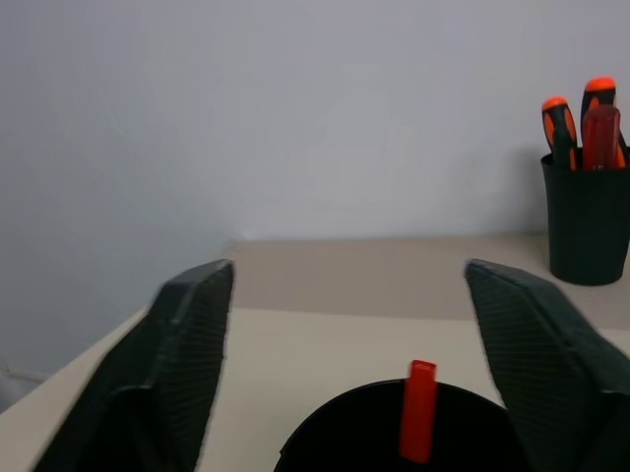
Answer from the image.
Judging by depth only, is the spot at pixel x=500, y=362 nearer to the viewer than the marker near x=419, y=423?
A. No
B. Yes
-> B
